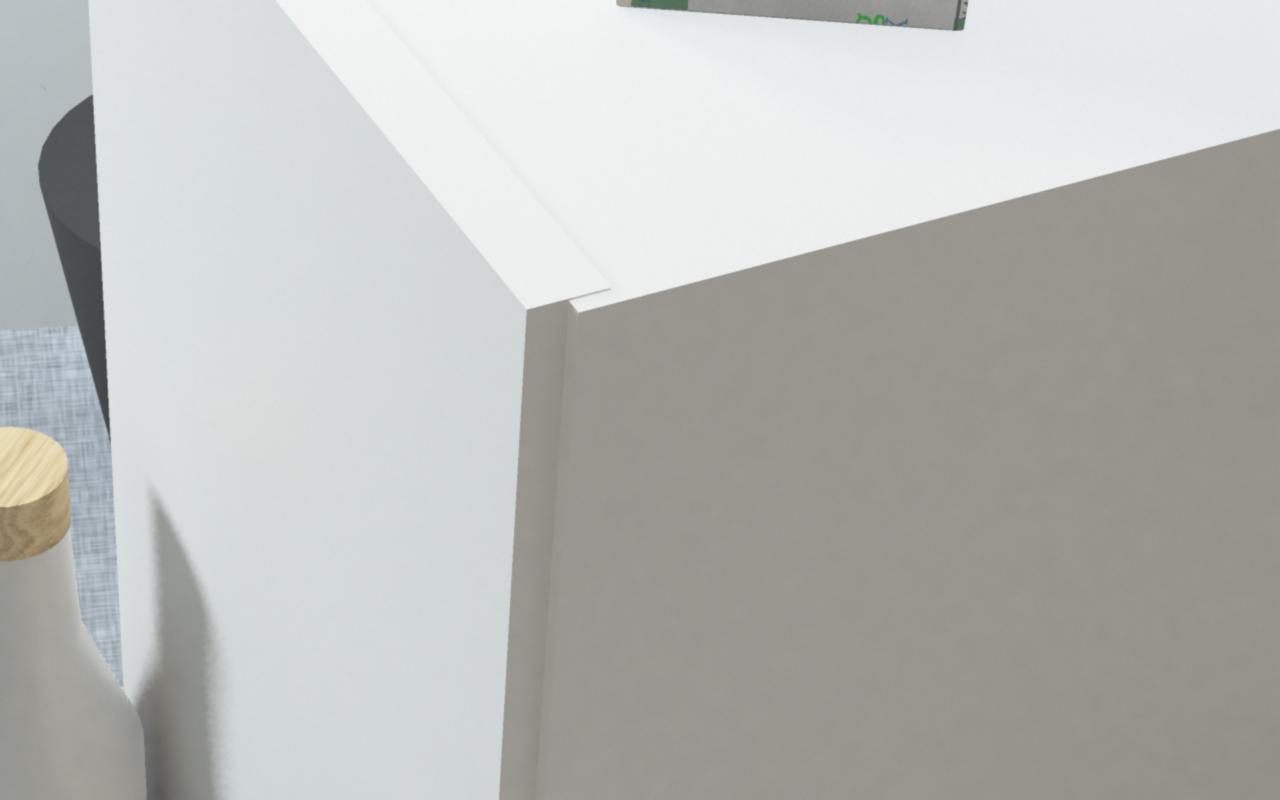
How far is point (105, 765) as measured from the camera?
75.9 centimetres

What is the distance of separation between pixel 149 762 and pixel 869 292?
34.4 centimetres

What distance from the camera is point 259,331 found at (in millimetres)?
624

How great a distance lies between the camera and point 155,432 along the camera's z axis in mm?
715

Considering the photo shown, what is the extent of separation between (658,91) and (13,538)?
0.239 m

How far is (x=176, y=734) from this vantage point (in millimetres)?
768

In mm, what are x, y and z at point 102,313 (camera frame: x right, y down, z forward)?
(-180, -29, 1004)

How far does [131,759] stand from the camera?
0.769 meters

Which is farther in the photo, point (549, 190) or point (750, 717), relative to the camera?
point (750, 717)

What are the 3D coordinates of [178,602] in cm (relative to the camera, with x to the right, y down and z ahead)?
(-11.3, 4.9, 73.5)

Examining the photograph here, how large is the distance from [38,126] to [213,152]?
2.805 feet

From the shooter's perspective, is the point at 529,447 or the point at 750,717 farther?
the point at 750,717

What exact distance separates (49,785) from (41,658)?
0.035 meters

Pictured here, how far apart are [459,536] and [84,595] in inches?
19.75

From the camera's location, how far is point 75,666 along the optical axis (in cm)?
74.7

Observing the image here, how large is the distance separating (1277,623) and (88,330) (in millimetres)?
499

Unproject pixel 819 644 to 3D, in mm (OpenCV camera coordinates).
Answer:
(35, 47, 579)

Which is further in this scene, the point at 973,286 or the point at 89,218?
the point at 89,218

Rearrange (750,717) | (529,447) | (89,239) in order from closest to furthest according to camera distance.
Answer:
(529,447)
(750,717)
(89,239)

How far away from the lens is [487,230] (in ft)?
1.676

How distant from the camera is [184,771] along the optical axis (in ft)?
2.528

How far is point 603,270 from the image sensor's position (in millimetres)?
505

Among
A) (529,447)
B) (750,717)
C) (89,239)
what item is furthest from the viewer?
(89,239)
